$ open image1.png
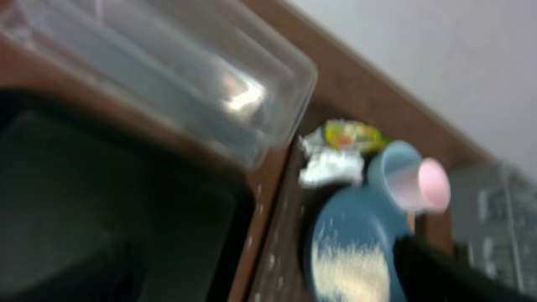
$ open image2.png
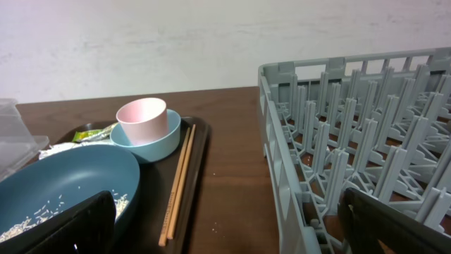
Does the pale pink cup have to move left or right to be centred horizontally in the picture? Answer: Right
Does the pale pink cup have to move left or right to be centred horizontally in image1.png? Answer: Left
